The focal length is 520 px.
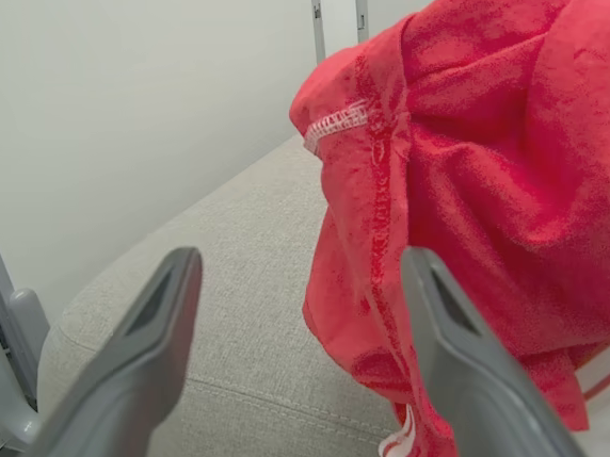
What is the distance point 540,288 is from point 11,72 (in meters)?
0.69

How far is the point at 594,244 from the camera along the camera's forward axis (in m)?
0.14

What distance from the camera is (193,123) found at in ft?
3.24

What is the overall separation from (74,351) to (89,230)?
0.40 m

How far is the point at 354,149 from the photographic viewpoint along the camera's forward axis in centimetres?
16.4

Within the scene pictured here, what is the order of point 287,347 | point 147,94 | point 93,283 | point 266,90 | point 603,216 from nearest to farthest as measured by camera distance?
point 603,216 → point 287,347 → point 93,283 → point 147,94 → point 266,90

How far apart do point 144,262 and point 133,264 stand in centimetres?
1.3

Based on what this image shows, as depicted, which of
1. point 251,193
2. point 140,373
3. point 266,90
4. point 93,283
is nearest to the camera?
point 140,373

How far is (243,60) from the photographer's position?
3.680 feet

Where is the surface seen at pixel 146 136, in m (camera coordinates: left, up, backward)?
(0.266, 0.155, -0.880)

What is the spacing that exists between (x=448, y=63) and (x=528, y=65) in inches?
0.92

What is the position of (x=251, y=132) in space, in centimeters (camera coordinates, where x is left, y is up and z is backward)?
(12.1, 22.0, -118.7)

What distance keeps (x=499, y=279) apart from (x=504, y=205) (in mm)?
22

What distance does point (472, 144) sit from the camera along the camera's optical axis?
156 millimetres

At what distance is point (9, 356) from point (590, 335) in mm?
748

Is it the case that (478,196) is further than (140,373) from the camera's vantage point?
Yes

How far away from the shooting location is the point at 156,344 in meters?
0.08

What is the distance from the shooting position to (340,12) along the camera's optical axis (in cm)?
143.3

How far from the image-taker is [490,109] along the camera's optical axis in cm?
15.6

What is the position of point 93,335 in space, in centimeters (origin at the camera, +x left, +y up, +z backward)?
(17.2, -8.7, -42.5)

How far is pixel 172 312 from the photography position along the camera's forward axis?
0.08 meters

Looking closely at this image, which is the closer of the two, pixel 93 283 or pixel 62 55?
pixel 93 283
